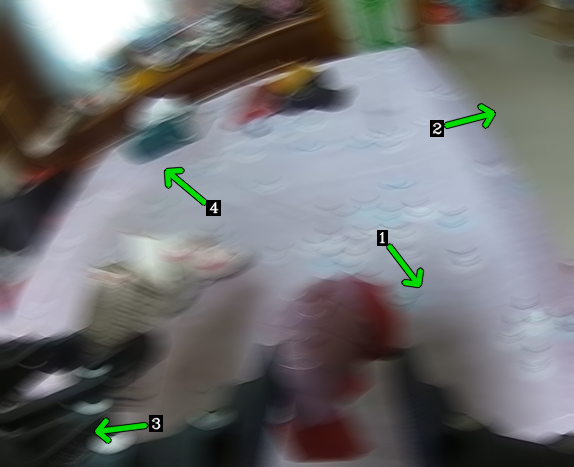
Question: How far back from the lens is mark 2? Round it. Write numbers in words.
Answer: One hundred sixty centimetres

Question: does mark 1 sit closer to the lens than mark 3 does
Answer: No

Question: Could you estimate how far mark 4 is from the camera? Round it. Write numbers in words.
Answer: Sixty centimetres

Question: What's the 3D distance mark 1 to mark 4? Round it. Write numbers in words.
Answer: Forty-nine centimetres

